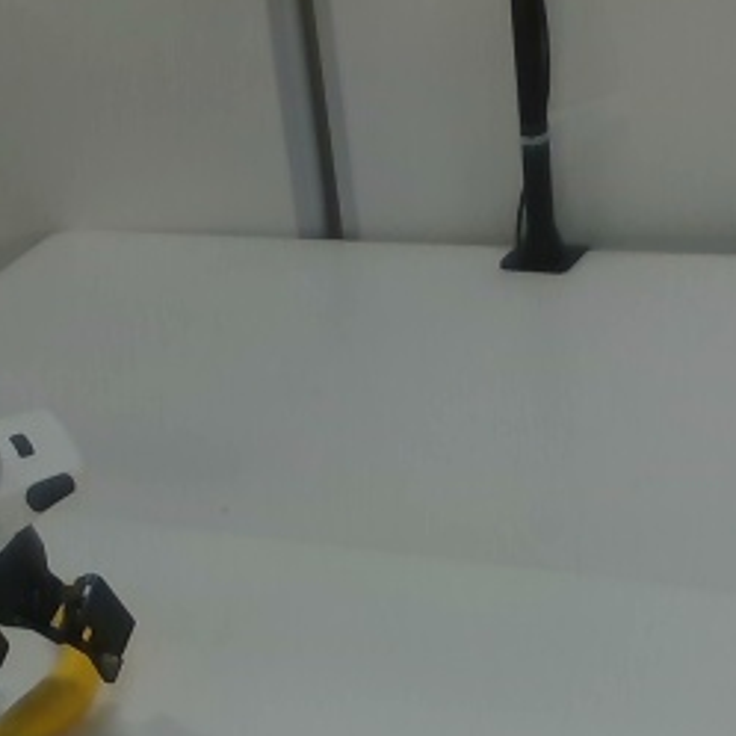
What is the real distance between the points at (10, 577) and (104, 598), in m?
0.07
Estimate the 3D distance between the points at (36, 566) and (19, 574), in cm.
1.8
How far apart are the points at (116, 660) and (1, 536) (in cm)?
15.9
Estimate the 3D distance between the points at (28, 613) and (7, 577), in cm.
5.4
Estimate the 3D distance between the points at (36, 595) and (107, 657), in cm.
7.9
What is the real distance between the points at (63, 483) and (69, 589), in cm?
8.9
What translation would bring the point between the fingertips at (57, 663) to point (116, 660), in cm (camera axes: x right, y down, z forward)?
4.6, -0.3, -3.7
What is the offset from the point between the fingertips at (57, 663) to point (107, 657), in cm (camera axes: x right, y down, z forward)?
4.1, -0.5, -4.7
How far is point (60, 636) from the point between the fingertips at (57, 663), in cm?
7.9
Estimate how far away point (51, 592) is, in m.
1.18
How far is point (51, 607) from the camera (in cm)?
118.1
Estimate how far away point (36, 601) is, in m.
1.18
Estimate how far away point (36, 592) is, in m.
1.17
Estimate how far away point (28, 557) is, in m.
1.15
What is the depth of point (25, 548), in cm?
114.6
